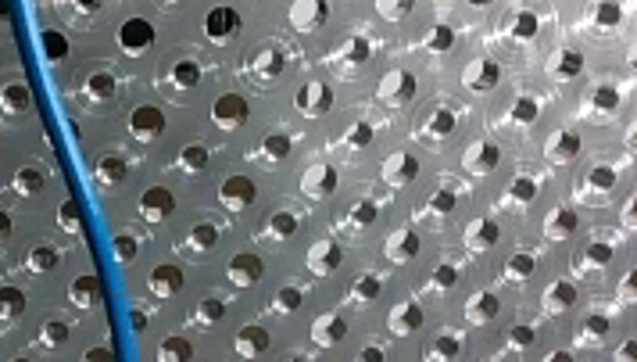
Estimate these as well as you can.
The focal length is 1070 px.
How far back from the lens is the spot at (x=216, y=313) (inches)? About 10.7 inches
Can you tell how far the spot at (x=406, y=94) is from the camera (inches)? About 10.6 inches
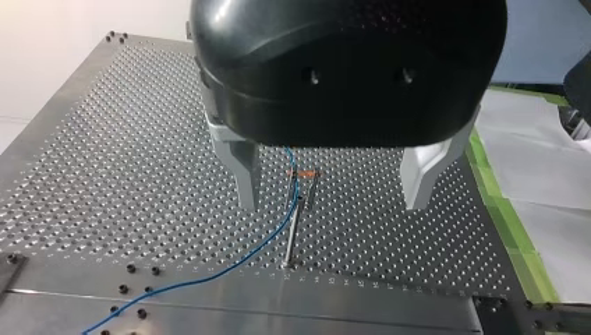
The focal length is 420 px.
How far back from the lens is the post at (x=293, y=237) (inches)? About 21.4 inches
Can you tell how far the spot at (x=27, y=94) is from the camera (inches)? About 65.3 inches
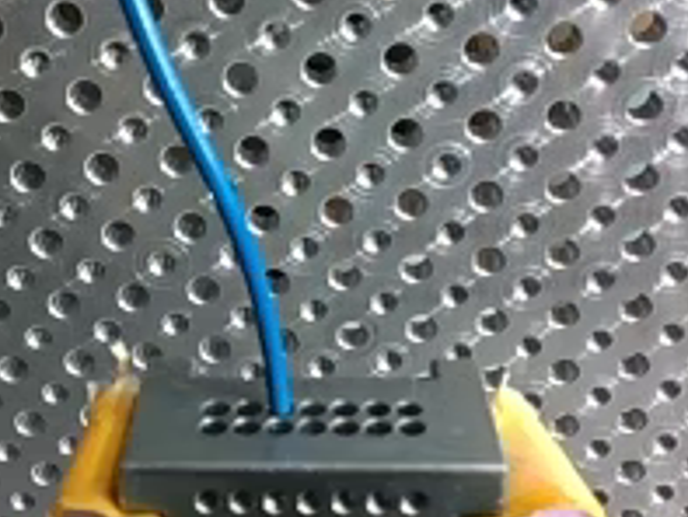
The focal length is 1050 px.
How far back from the lens is the spot at (x=47, y=124) (inches)? About 10.6 inches
Can you tell how far the spot at (x=242, y=64) is from the camera (inches)? About 10.4 inches
